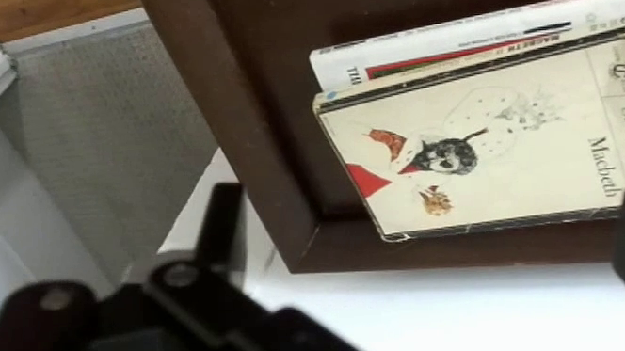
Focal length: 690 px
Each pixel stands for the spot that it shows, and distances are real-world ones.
The spot at (369, 165) and the spot at (183, 220) are 30 centimetres apart.
The estimated depth of the spot at (369, 165) from the camera is 40 centimetres.
The depth gap between the spot at (183, 220) and the farther spot at (8, 283) is 88 centimetres.
The z-distance from the camera to the spot at (435, 176) is 40 centimetres.
In the real scene, the spot at (87, 143) and the spot at (8, 283) are separated by 37 centimetres, point to point.
Comparing how far the spot at (513, 247) and the spot at (87, 143) are from the camera, the nearer is the spot at (513, 247).
In camera coordinates, the spot at (612, 343) has a depth of 41 centimetres.
